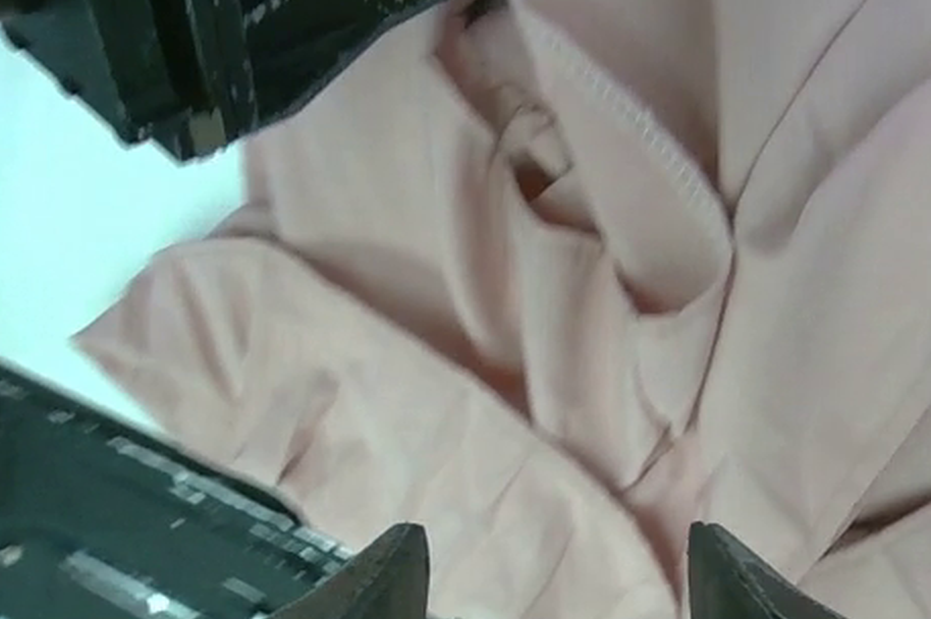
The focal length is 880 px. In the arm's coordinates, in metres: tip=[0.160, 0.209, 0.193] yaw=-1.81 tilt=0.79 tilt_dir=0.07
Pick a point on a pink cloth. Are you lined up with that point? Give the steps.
Pink cloth: at (703, 245)
Where the gripper would land if lowered straight down: (681, 436)
Gap right in the picture ≈ 0.011 m
Gap up in the picture ≈ 0.056 m
Picture right, in the arm's axes = (cos(yaw), sin(yaw)) = (cos(-1.81), sin(-1.81)) = (-0.237, -0.972)
Picture up, in the arm's axes = (-sin(yaw), cos(yaw)) = (0.972, -0.237)
Move = gap right · picture right + gap up · picture up = 0.011 · (-0.237, -0.972) + 0.056 · (0.972, -0.237) = (0.052, -0.024) m
New position = tip + move = (0.160, 0.209) + (0.052, -0.024) = (0.212, 0.185) m
Distance to move = √(0.052² + (-0.024)²) = 0.057 m
Lined up (within 0.02 m)? 0.057 ≥ 0.02, so no
